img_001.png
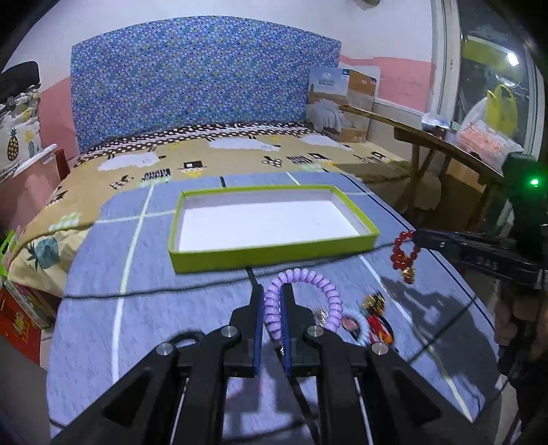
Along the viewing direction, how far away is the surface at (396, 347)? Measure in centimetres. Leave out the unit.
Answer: 16.8
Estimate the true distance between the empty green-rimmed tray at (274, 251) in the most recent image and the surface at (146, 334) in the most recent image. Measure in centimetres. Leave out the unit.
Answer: 16.5
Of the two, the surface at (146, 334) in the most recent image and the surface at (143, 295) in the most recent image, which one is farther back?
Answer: surface at (143, 295) in the most recent image
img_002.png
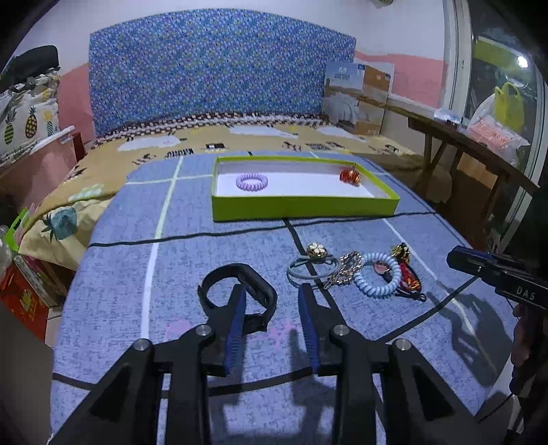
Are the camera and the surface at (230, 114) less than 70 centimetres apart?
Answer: No
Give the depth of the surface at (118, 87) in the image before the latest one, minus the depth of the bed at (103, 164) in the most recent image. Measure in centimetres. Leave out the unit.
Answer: 22.5
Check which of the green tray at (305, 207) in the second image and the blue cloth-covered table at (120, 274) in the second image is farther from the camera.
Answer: green tray
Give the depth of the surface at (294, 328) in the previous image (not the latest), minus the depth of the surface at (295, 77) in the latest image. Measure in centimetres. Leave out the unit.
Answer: -112.7
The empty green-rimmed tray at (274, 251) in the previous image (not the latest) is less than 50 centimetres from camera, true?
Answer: Yes
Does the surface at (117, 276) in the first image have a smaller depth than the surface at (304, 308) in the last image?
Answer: No
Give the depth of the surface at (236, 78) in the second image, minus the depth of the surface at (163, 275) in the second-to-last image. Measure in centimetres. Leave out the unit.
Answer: 87.9
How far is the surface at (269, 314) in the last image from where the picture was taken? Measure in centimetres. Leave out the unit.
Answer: 15.3
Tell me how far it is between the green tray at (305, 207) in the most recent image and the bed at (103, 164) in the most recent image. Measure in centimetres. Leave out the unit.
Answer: 75.9
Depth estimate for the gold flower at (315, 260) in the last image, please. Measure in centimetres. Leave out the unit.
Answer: 21.4
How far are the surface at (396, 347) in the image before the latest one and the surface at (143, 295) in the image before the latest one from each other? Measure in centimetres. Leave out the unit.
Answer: 27.8
